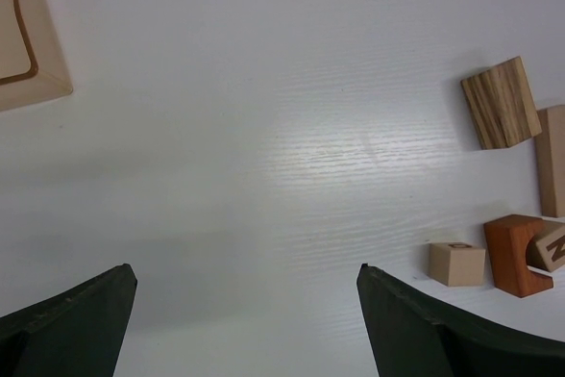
In an unmirrored copy of the camera image, which side of the small cube @ [456, 263] would the tan block @ [547, 246] appear on: right or left?
=> right
Which sideways nudge to the small cube @ [456, 263] is the risky one with the tan block @ [547, 246] nearby, left or right from the camera's view?
=> right
